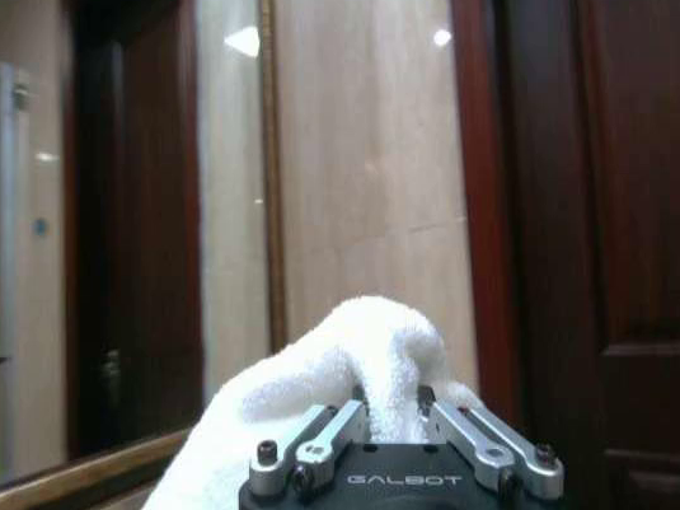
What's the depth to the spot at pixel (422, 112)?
Roughly 822 millimeters from the viewpoint.
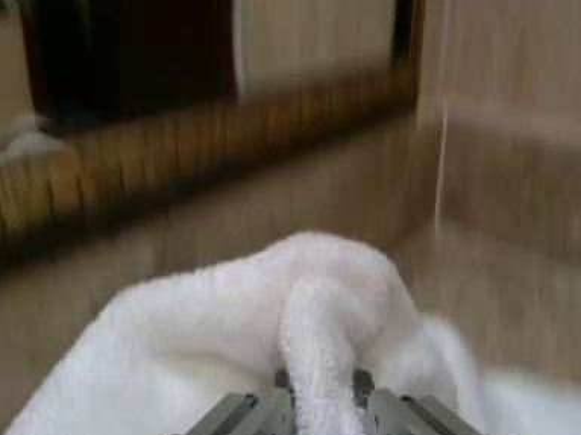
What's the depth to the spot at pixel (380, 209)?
Roughly 501 millimeters from the viewpoint.
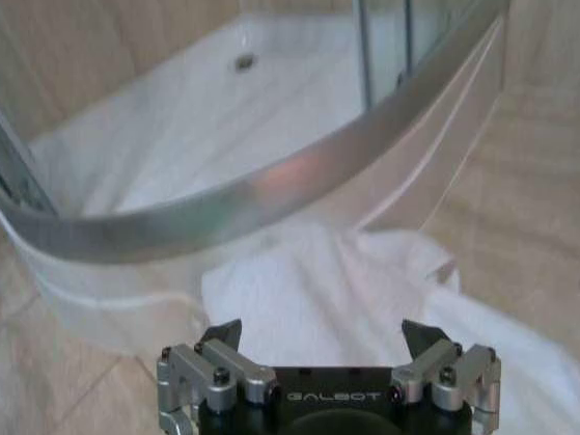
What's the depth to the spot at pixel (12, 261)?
Roughly 848 millimeters from the viewpoint.
